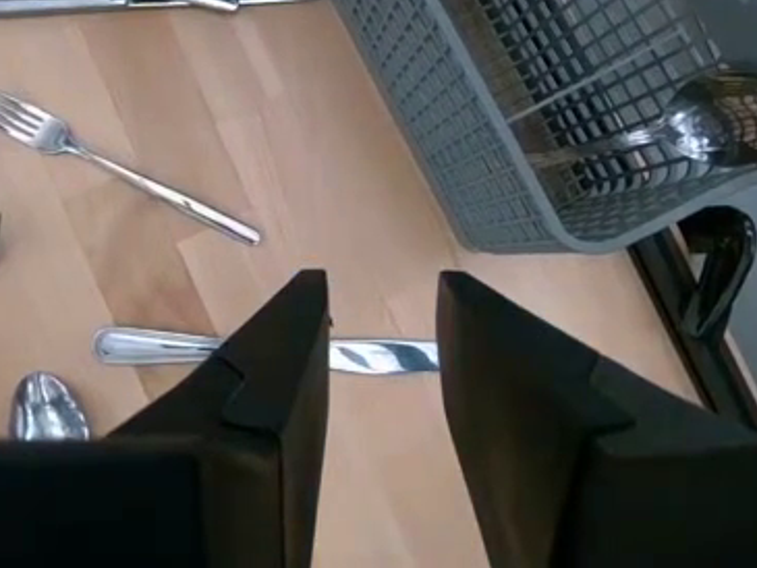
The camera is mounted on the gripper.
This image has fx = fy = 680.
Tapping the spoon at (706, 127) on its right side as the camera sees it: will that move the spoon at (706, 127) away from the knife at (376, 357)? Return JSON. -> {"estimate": "no"}
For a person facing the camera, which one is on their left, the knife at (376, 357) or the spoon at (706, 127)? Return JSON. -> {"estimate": "the spoon"}
